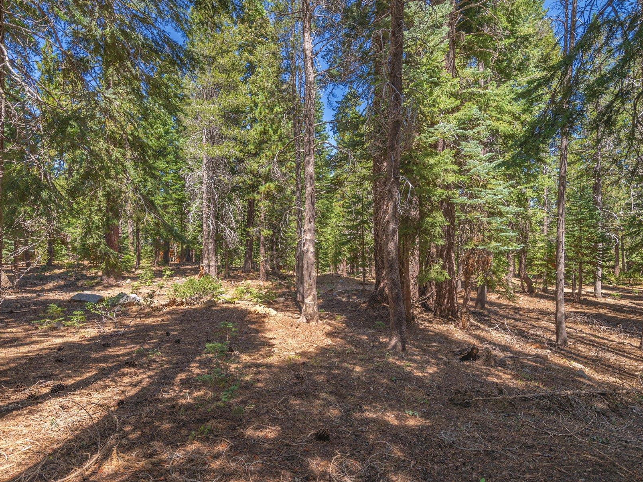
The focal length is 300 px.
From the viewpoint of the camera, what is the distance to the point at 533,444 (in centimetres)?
398

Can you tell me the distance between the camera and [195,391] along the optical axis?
4707 mm

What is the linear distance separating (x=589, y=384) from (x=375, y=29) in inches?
419

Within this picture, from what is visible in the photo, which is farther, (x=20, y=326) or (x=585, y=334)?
(x=585, y=334)

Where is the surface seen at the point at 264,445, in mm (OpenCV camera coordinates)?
(-665, 2384, 3487)

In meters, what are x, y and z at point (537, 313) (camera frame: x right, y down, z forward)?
(11.81, 3.97, 16.43)

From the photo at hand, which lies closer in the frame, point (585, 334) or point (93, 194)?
point (93, 194)

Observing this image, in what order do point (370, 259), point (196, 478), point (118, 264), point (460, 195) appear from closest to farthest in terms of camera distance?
point (196, 478)
point (118, 264)
point (460, 195)
point (370, 259)

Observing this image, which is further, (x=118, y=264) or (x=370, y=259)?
(x=370, y=259)

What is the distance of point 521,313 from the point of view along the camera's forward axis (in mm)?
15920

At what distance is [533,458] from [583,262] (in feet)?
71.9

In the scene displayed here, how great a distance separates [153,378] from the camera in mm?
5082

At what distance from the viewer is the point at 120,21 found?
4666 millimetres

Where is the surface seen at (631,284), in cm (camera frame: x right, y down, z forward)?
(3207, 448, 3113)

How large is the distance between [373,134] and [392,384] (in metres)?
6.20

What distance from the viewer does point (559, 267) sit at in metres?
10.2

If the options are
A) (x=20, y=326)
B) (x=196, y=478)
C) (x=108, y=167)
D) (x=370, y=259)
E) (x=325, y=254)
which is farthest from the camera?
(x=325, y=254)

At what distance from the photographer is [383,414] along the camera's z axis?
4495 mm

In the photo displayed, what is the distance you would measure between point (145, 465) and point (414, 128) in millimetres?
9378

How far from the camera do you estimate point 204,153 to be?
16307mm

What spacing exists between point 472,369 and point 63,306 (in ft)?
43.7

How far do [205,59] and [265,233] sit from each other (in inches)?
480

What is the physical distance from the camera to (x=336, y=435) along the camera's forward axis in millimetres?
3808
